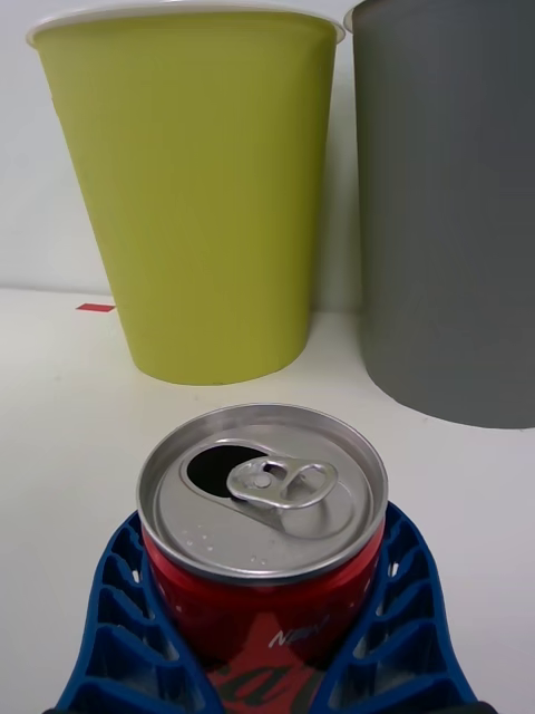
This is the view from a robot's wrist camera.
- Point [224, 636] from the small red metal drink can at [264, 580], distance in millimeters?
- around 19 millimeters
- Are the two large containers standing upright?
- Yes, both are upright.
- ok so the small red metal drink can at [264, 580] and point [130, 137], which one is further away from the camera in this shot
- point [130, 137]
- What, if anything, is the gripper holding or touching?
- The gripper is holding a red metal drink can.
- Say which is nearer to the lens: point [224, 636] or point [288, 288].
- point [224, 636]
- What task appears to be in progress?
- The gripper appears to be moving a drink can, possibly to place it in one of the bins.
